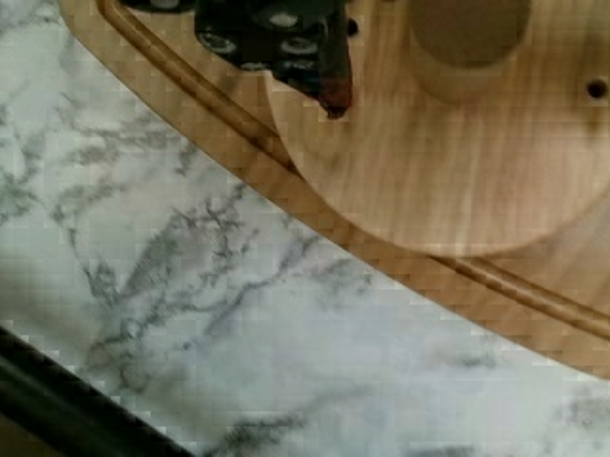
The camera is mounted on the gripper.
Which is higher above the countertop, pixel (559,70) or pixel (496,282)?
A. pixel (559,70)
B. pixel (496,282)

A

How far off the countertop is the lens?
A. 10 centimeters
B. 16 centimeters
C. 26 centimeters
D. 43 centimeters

C

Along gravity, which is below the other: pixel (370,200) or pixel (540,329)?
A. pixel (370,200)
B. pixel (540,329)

B

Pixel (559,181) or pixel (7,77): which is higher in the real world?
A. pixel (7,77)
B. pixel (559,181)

B

